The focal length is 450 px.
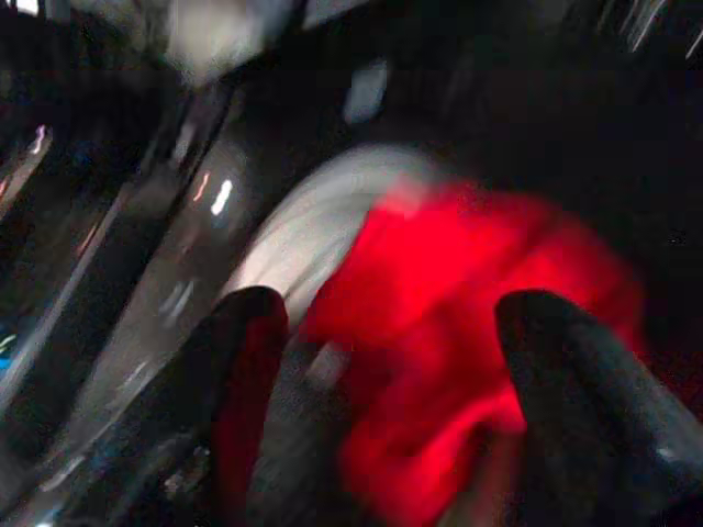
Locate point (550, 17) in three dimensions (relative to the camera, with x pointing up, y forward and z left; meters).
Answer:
(0.150, 0.270, -0.119)

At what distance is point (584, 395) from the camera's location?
0.217ft

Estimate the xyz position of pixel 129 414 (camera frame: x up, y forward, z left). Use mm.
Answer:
(-21, 61, 31)

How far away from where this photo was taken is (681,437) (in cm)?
5.8

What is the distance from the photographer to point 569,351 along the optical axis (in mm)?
72

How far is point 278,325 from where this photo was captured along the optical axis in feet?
0.293

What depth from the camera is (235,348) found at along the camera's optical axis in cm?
6.9

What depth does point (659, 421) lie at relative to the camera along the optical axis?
0.059 metres

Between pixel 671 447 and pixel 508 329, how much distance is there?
4.0 cm

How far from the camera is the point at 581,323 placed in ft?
0.252

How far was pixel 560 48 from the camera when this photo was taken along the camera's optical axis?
26.1 cm

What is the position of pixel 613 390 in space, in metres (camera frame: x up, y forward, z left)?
(-0.018, 0.064, -0.037)

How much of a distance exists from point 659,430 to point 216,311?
0.246ft

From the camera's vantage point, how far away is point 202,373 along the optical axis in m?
0.069
